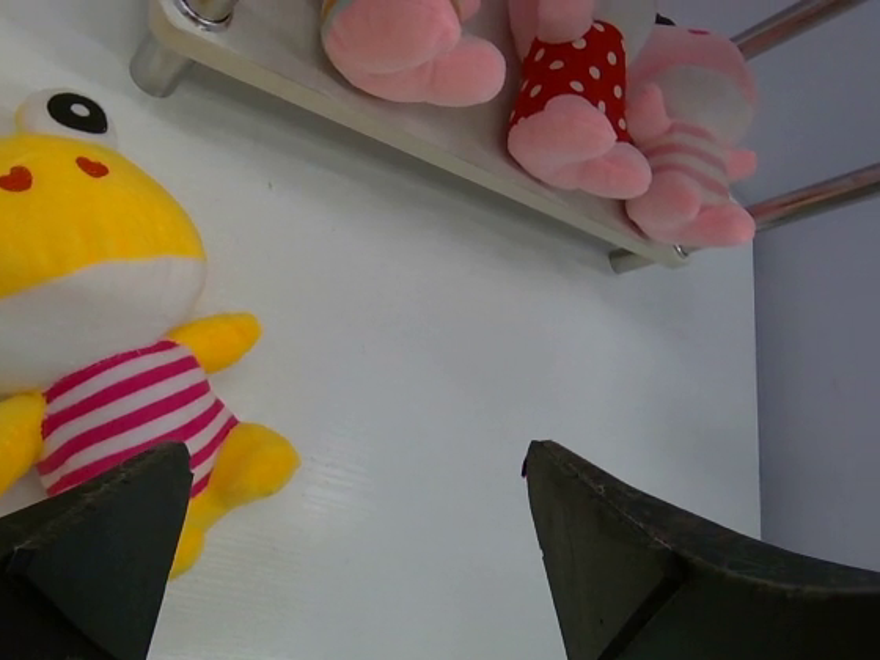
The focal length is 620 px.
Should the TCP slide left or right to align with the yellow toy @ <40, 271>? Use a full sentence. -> To line up with the yellow toy @ <40, 271>, the gripper must shift left.
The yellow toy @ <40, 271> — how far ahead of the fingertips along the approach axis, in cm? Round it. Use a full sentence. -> The gripper's remaining advance to be level with the yellow toy @ <40, 271> is 8 centimeters.
